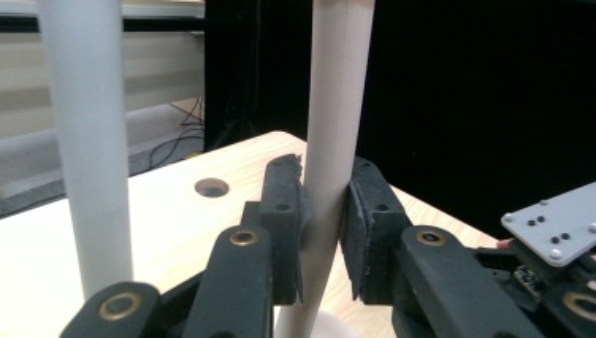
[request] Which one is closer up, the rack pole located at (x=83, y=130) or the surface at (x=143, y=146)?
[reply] The rack pole located at (x=83, y=130) sits closer.
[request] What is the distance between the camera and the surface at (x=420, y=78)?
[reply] Maybe 1057 millimeters.
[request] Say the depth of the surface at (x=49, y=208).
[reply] The surface at (x=49, y=208) sits about 397 millimeters away.
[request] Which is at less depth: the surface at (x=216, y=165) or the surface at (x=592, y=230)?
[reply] Closer: the surface at (x=592, y=230)
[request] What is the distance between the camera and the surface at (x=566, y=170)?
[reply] I'd say 895 millimeters.
